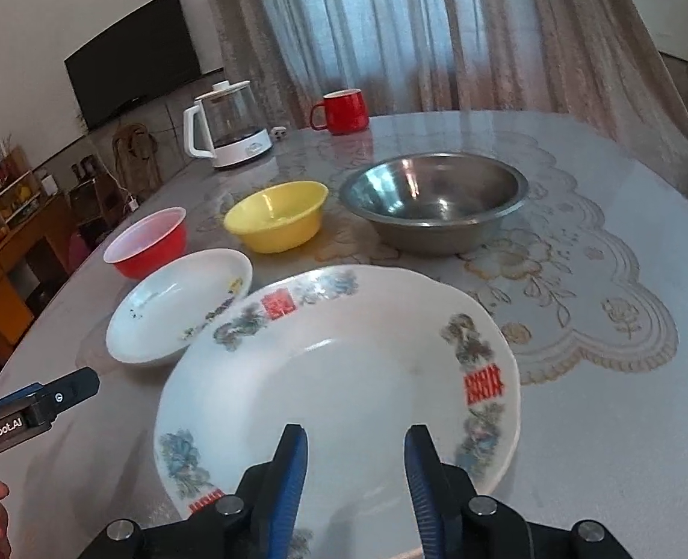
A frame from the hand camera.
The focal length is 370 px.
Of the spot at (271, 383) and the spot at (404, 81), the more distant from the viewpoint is the spot at (404, 81).
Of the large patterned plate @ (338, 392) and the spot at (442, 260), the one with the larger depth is the spot at (442, 260).
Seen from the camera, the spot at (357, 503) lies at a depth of 15.9 centimeters.
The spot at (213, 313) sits 31.9 centimeters from the camera.
